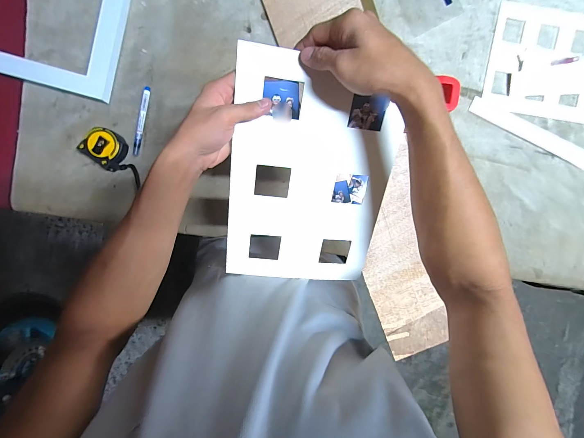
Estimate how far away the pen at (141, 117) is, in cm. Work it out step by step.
Opposite edges: (147, 86), (135, 157)
Real size parallel to the image plane ≈ 14.1 cm
Apparent size = sqrt((147 - 135)^2 + (157 - 86)^2) = 72 px
Focal length ≈ 270 px
Depth = focal length * real size / apparent size = 270 * 14.1 / 72 = 52.9 cm
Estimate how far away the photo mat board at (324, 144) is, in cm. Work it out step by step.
Opposite edges: (294, 49), (294, 278)
Real size parallel to the image plane ≈ 30.0 cm
Apparent size = 278 - 49 = 229 px
Depth = focal length * real size / apparent size = 270 * 30.0 / 229 = 35.4 cm
